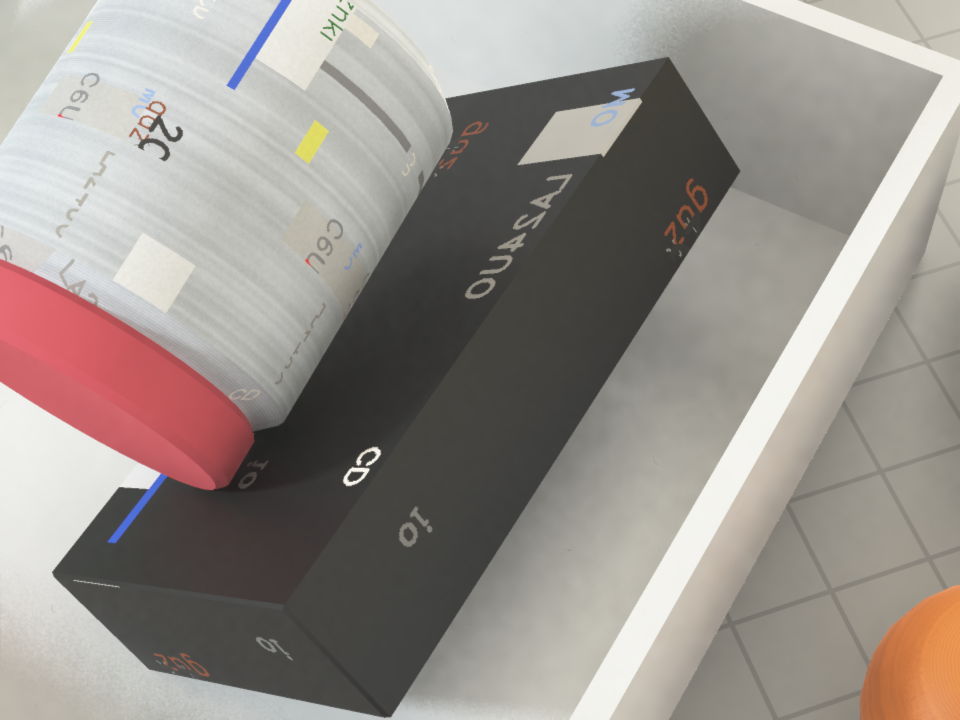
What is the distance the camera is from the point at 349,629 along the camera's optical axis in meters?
0.36

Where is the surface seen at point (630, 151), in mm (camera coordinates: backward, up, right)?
(-421, 49, 35)

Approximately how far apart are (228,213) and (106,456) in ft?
0.43

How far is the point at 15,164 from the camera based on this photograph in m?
0.36

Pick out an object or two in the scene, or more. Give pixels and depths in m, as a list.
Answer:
- box (421,402): 0.377 m

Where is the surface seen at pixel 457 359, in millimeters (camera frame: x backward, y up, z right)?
(-382, 0, -5)

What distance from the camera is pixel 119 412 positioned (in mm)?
359

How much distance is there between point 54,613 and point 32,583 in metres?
0.01

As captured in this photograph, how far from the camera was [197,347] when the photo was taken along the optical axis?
35.7 cm

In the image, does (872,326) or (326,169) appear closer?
(326,169)

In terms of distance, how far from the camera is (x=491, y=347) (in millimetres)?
389

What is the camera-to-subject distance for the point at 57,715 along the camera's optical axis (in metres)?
0.43

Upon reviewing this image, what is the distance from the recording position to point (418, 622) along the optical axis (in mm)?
374

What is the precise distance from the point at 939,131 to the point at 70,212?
209 millimetres

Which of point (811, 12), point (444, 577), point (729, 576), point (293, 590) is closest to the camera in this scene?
point (293, 590)

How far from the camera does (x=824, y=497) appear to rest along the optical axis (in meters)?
0.46

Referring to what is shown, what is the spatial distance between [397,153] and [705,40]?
0.13 metres
